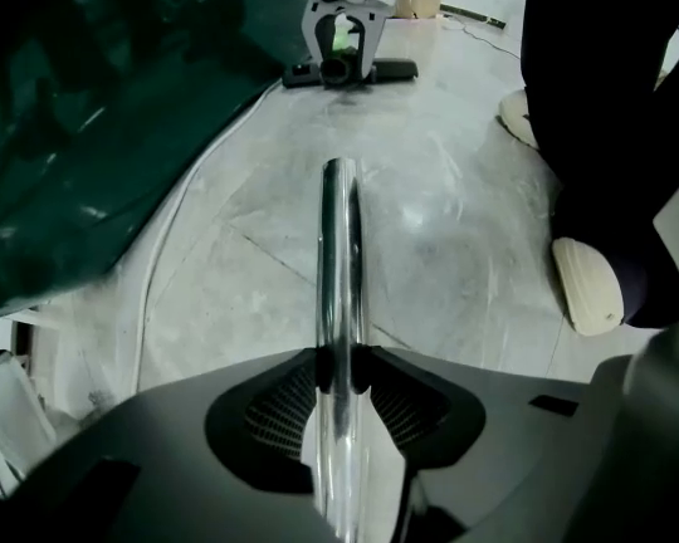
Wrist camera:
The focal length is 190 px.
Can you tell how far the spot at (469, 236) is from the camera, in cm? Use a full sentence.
The distance from the camera to the spot at (469, 236) is 16.6 centimetres.
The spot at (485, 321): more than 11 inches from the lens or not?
no
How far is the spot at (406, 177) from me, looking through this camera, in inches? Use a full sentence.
Looking through the camera, the spot at (406, 177) is about 7.6 inches away.
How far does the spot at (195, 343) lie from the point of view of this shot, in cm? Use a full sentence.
The spot at (195, 343) sits 17.0 centimetres from the camera.
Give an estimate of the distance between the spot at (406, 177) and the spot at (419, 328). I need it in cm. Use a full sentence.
distance from the spot at (406, 177) to the spot at (419, 328) is roughly 16.0 centimetres
